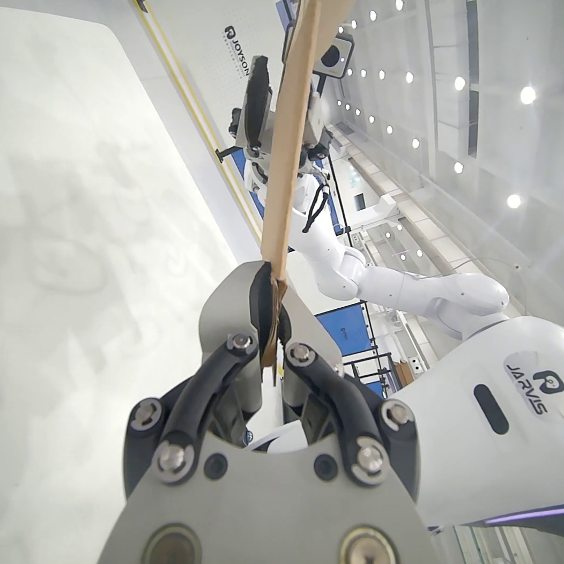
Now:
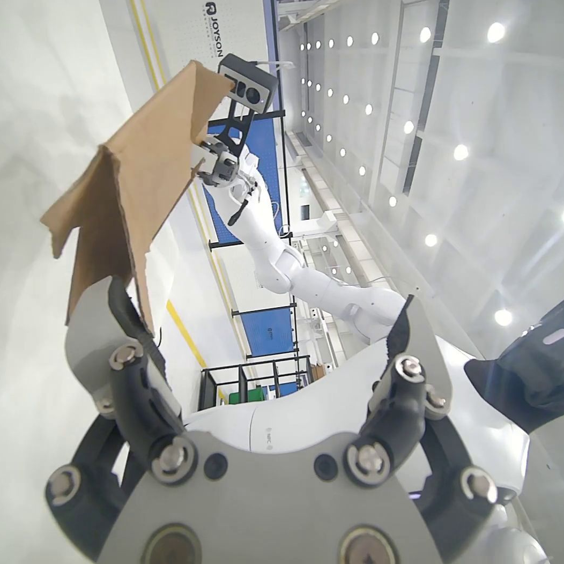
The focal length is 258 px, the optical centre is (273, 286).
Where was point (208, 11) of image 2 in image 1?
[228, 36]
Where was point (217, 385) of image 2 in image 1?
hidden
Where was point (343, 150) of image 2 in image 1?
[390, 128]
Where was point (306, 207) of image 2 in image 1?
[360, 197]
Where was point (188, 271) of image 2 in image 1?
hidden
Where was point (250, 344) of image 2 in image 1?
hidden
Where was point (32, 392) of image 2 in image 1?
hidden
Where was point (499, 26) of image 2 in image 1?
out of view
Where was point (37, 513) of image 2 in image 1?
hidden
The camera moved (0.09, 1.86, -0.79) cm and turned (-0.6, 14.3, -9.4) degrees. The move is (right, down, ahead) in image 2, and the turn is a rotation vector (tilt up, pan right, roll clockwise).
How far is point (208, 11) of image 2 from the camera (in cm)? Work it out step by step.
Match in image 1: (228, 36)
Lens distortion: too large to triangulate
Estimated depth ≈ 202.3 cm
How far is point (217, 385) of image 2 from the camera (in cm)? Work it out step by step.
Match in image 1: hidden, so can't triangulate
Estimated depth ≈ 276.6 cm
